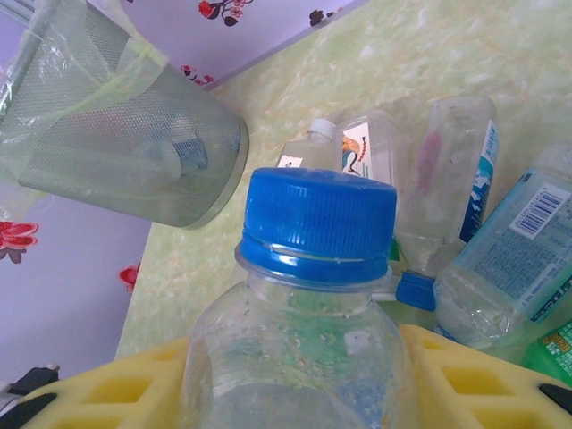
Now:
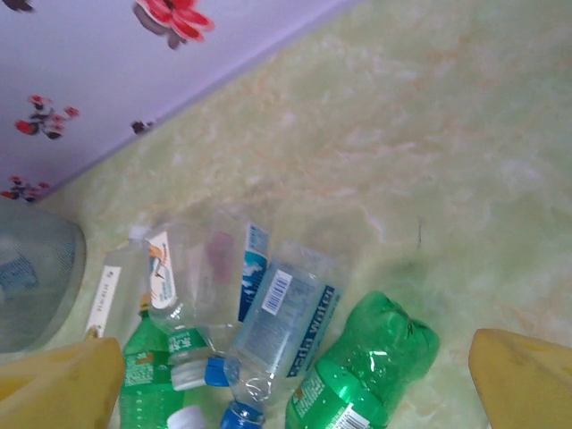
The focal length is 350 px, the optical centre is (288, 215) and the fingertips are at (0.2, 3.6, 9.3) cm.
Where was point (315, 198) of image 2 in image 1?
out of view
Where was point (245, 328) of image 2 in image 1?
[472, 248]
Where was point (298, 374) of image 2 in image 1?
[537, 320]
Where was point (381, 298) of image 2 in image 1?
out of view
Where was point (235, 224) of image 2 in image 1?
[468, 123]
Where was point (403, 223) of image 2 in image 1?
out of view
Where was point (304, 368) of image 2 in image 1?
[546, 314]
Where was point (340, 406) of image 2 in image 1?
out of view
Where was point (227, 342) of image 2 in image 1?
[438, 260]
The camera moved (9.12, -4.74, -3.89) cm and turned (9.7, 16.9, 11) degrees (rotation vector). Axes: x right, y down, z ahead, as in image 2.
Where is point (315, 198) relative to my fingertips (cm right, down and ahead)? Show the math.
Match in image 1: out of view, so can't triangulate
Depth by eye ≈ 35.3 cm
Right of the camera = (x - centre x) × depth / focal length = (315 - 288) × 35.3 / 350 = 2.7 cm
Down from the camera = (y - centre y) × depth / focal length = (198 - 215) × 35.3 / 350 = -1.7 cm
Offset = (right, down, depth) - fingertips = (2.7, -1.7, 35.3) - (0.2, 3.6, 9.3) = (2.5, -5.3, 26.0) cm
Between the fingers? no
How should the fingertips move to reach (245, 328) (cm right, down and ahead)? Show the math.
Match in image 1: (472, 248)
Lens distortion: small
With the camera's turn undone = (472, 248) rotated by (-9.7, -16.9, -11) degrees = (366, 279)
Shift in x = 366 - 245 = 121 px
Pixels from centre = 366 - 288 = 78 px
Depth = (focal length × move right - pixels from centre × move ahead) / shift = (350 × 9.12 - 78 × (-3.89)) / 121 = (3192 - (-303.42)) / 121 = 3495.42 / 121 = 28.9 cm
Right of the camera = (x - centre x) × depth / focal length = (245 - 288) × 28.9 / 350 = -3.6 cm
Down from the camera = (y - centre y) × depth / focal length = (328 - 215) × 28.9 / 350 = 9.3 cm
Offset = (right, down, depth) - fingertips = (-3.6, 9.3, 28.9) - (0.2, 3.6, 9.3) = (-3.8, 5.7, 19.6) cm
Between the fingers? no
